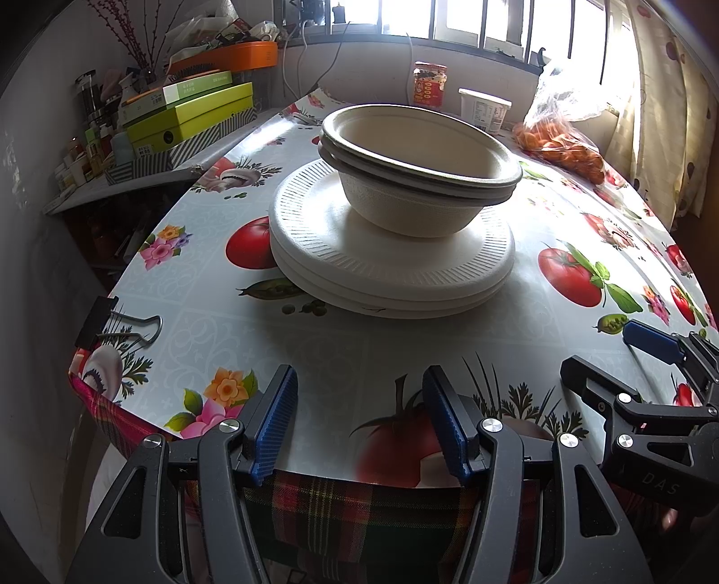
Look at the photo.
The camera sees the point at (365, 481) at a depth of 4 inches.
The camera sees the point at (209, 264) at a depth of 7 inches.
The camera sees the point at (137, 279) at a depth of 7 inches.
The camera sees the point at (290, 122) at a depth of 16 inches.
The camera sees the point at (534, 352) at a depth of 5 inches.
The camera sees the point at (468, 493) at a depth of 3 inches.
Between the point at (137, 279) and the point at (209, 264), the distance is 3 inches.
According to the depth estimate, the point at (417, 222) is 6 inches from the camera.
